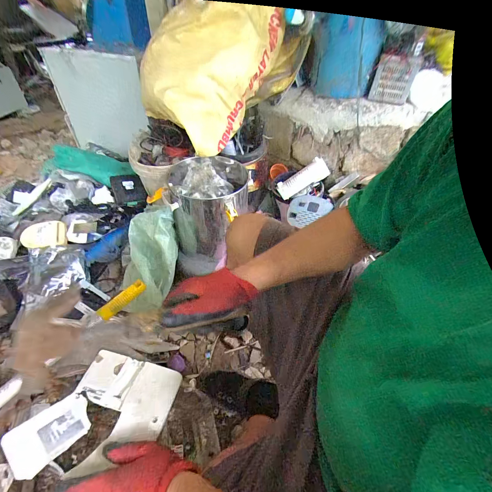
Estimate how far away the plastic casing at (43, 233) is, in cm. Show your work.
Edges: (19, 237), (66, 232)
Physical size across the view: about 18.1 cm
Size in pixels = sqrt((66 - 19)^2 + (237 - 232)^2) = 47 px
Focal length: about 260 px
Depth = focal length * physical size / size in pixels = 260 * 18.1 / 47 = 100.1 cm
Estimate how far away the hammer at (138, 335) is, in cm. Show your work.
Edges: (23, 381), (236, 315)
Physical size across the view: about 27.5 cm
Size in pixels = sqrt((236 - 23)^2 + (381 - 315)^2) = 223 px
Depth = focal length * physical size / size in pixels = 260 * 27.5 / 223 = 32.1 cm
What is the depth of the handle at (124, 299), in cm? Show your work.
Edges: (100, 318), (143, 283)
Physical size across the view: about 11.9 cm
Size in pixels = sqrt((143 - 100)^2 + (318 - 283)^2) = 55 px
Depth = focal length * physical size / size in pixels = 260 * 11.9 / 55 = 56.3 cm
